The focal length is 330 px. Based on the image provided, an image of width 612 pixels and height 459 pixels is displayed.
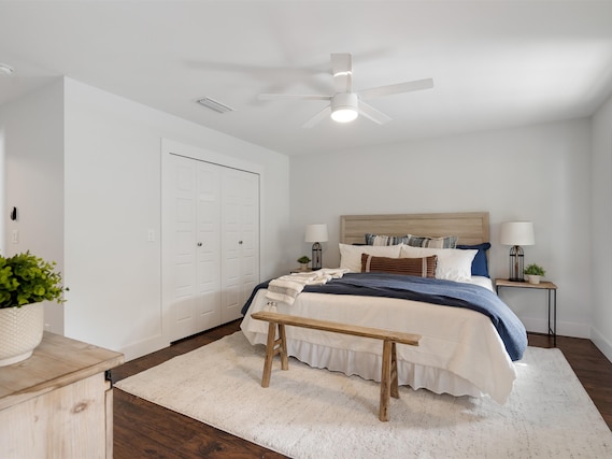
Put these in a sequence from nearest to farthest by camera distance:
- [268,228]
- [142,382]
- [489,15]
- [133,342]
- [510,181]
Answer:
[489,15]
[142,382]
[133,342]
[510,181]
[268,228]

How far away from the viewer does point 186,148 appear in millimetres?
3650

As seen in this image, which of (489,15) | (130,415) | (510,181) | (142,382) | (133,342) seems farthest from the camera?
(510,181)

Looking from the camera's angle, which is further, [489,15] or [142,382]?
[142,382]

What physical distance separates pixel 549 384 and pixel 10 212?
483 centimetres

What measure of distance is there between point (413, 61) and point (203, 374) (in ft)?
9.54

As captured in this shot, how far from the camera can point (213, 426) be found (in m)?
2.02

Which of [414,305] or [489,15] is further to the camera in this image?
[414,305]

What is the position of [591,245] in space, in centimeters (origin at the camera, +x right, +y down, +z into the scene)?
(310, 17, 341)

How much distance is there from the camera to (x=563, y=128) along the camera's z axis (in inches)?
138

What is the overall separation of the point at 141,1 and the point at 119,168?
65.4 inches

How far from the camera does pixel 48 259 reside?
2780mm

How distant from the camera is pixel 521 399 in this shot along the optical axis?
2.21m

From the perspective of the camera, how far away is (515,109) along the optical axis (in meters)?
3.19

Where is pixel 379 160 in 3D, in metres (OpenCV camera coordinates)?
(1.05, -0.98, 4.60)

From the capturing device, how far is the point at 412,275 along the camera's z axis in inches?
131

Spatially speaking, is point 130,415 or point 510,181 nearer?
point 130,415

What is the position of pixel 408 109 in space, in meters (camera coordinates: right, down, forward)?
(1.03, -1.21, 3.23)

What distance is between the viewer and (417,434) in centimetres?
187

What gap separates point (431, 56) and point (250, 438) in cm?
271

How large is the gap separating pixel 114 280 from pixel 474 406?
121 inches

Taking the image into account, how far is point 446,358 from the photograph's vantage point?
2.22 metres

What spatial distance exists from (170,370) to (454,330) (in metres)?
2.31
